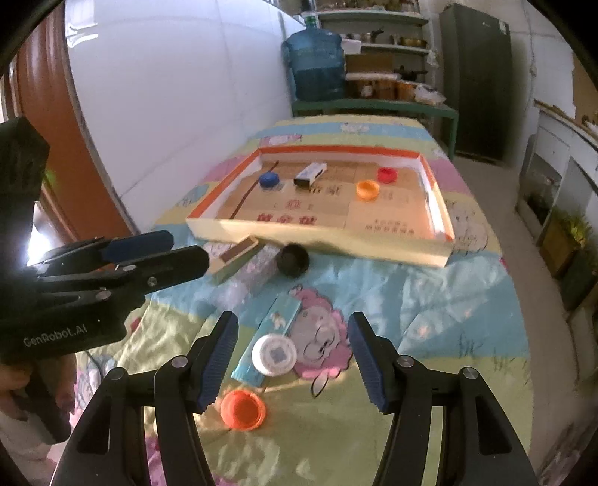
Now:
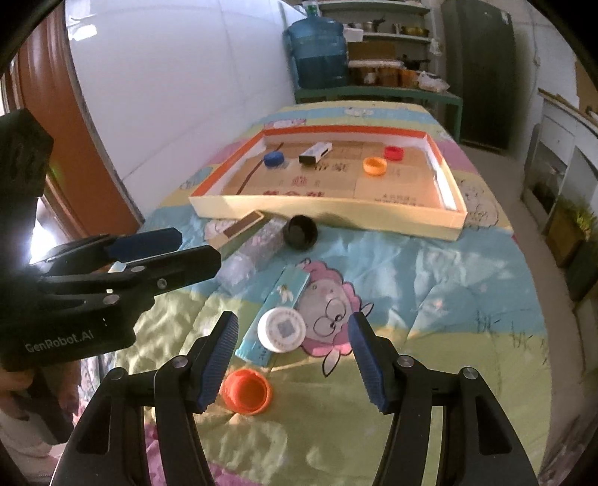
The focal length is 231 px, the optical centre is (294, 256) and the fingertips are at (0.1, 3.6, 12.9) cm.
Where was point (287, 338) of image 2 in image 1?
[279, 363]
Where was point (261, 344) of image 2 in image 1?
[255, 368]
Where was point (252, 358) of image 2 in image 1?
[247, 380]
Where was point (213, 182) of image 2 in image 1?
[209, 203]
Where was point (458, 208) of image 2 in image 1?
[447, 233]
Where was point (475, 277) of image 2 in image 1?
[461, 302]
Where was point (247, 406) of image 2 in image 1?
[242, 422]
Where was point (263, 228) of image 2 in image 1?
[257, 255]
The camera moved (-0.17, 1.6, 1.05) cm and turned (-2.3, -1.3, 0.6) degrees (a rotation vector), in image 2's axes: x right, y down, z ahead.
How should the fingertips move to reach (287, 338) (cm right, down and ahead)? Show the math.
Match in image 1: (279, 363)
Lens distortion: too large to triangulate
Depth ≈ 13.8 cm
Right of the camera ≈ -0.4 cm
Down from the camera ≈ 5.1 cm
From the fingertips = (right, down, depth) - fingertips = (-0.4, 5.1, 13.8) - (0.1, 3.6, 12.9) = (-0.5, 1.5, 0.9) cm
Between the fingers? maybe
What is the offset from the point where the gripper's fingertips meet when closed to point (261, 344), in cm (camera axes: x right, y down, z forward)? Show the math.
Match in image 1: (255, 368)
Lens distortion: too large to triangulate
Depth ≈ 14.3 cm
Right of the camera ≈ -2.2 cm
Down from the camera ≈ 5.8 cm
From the fingertips = (right, down, depth) - fingertips = (-2.2, 5.8, 14.3) - (0.1, 3.6, 12.9) = (-2.3, 2.2, 1.4) cm
Between the fingers? no
